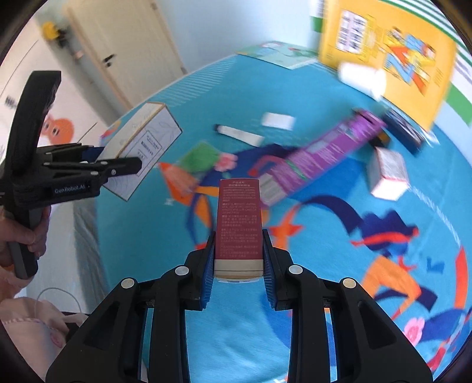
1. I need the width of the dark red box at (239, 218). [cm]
About 3 centimeters, judging by the image.
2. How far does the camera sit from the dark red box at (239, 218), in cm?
The depth is 11 centimeters.
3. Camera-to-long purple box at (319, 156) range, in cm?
Estimated at 20 centimeters.
